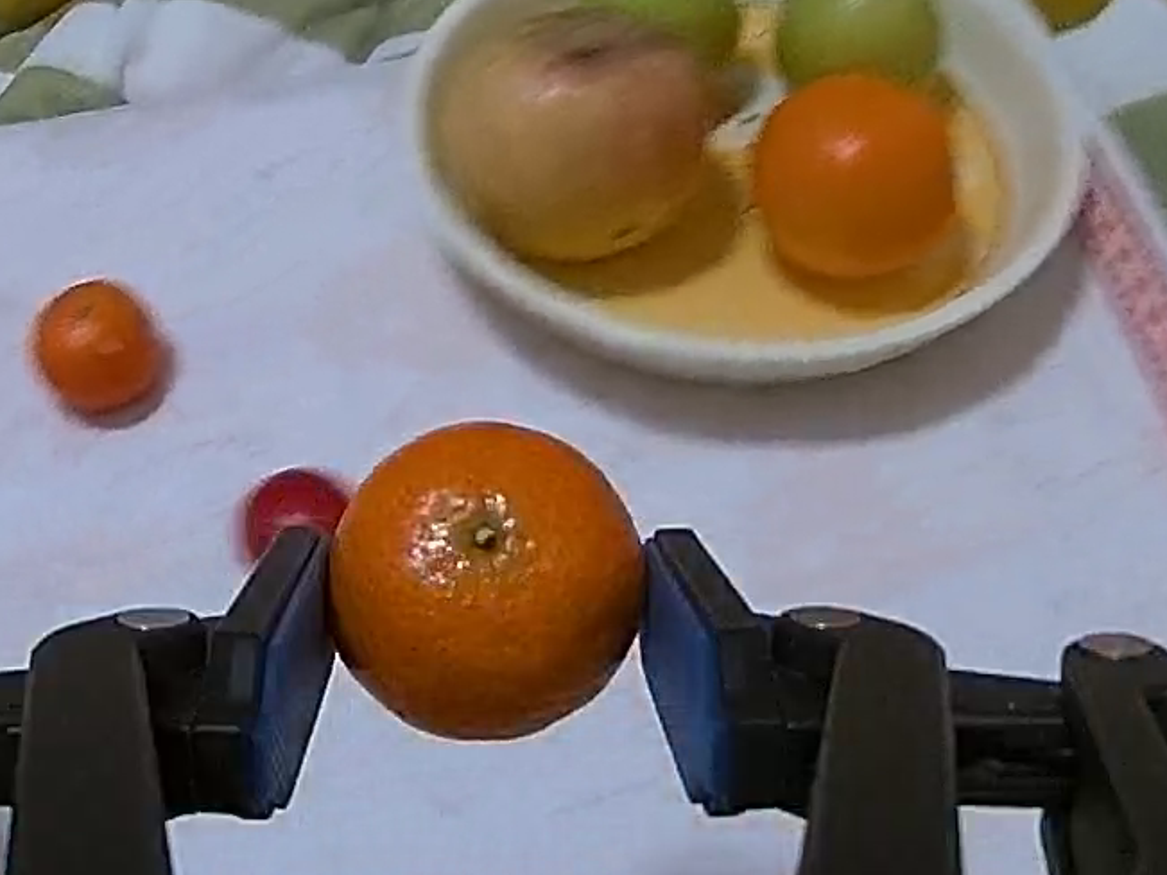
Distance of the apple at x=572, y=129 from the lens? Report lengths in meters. 0.333
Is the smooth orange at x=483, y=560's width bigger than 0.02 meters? Yes.
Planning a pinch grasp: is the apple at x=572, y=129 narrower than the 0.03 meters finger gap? No.
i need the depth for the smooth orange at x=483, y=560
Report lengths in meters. 0.125
